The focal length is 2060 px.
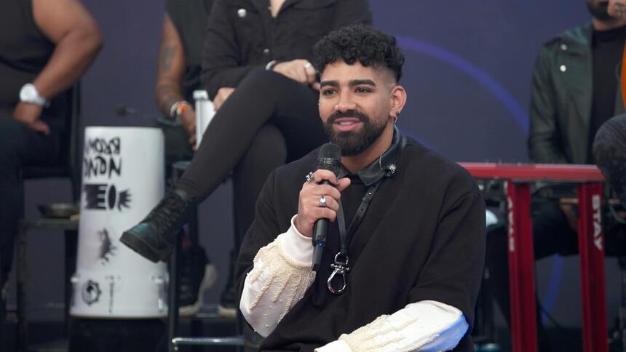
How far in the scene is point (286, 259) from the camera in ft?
14.4

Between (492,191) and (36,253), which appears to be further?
(36,253)

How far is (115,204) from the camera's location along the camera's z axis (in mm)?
7668

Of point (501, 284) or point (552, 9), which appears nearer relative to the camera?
point (501, 284)

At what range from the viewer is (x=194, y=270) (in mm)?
8555

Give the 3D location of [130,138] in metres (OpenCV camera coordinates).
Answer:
(-0.68, -0.14, 7.72)

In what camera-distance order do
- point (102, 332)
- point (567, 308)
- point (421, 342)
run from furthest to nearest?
point (567, 308), point (102, 332), point (421, 342)

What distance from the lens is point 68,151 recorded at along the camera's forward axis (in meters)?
8.73

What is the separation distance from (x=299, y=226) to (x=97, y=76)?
5909 mm

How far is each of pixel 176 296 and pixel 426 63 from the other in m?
2.75

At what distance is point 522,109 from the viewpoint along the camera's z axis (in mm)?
9750

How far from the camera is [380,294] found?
14.6 feet

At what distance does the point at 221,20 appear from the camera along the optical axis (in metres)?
7.36

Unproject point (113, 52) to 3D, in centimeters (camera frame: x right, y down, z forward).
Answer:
(-97, -60, 1009)

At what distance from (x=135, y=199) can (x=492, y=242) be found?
150 centimetres

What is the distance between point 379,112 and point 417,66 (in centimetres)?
519

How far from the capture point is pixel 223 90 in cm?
691

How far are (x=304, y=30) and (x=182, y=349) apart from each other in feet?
6.53

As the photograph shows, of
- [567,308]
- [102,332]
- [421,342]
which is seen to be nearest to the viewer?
[421,342]

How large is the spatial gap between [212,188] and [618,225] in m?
1.82

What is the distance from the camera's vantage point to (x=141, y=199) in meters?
7.70

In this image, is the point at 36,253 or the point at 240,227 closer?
the point at 240,227

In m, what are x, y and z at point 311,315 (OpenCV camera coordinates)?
(0.00, 0.31, 4.57)
